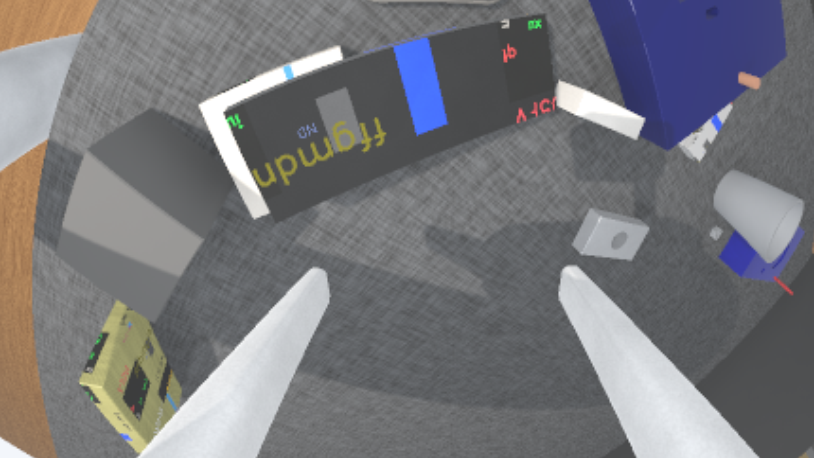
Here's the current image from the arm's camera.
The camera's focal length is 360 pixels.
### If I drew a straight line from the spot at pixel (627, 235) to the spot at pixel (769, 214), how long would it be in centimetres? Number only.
14.1

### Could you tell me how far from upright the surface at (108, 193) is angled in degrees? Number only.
90

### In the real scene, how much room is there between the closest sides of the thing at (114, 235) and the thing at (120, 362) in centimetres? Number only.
6.6

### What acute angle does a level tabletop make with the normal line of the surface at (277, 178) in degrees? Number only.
79

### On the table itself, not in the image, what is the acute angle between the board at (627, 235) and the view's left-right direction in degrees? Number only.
14

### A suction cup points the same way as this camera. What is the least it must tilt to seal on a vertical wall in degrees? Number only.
57

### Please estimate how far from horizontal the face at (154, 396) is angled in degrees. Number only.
90

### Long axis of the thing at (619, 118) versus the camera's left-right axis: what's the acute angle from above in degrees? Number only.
14

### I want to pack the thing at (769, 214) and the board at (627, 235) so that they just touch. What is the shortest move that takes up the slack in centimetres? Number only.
10.5

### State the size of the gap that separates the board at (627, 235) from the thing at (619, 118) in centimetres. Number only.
6.2

